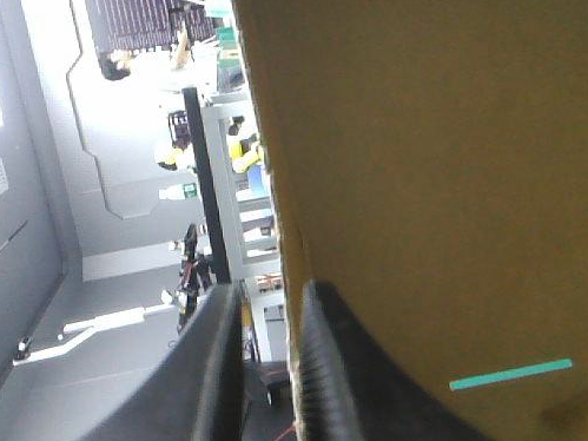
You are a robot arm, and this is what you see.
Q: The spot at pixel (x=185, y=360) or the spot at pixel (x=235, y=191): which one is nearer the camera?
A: The spot at pixel (x=185, y=360)
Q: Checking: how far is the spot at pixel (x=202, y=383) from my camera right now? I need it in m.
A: 0.08 m
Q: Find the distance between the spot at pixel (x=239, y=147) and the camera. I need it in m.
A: 3.40 m
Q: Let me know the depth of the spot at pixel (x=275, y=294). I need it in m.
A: 2.10 m
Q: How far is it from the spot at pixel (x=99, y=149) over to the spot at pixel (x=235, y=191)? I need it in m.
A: 3.38 m
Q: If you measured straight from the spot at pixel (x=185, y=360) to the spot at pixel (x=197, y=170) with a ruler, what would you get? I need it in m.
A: 1.81 m
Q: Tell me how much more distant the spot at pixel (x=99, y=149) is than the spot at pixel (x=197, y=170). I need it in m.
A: 3.08 m
